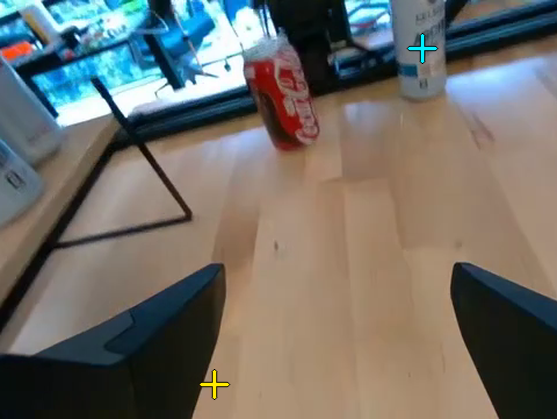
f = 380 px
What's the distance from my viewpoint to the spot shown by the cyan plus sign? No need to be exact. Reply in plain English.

The spot shown by the cyan plus sign appears at a camera distance of 41 centimeters.

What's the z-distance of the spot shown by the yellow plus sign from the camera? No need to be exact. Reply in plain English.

The estimated depth of the spot shown by the yellow plus sign from the camera is 29 centimeters.

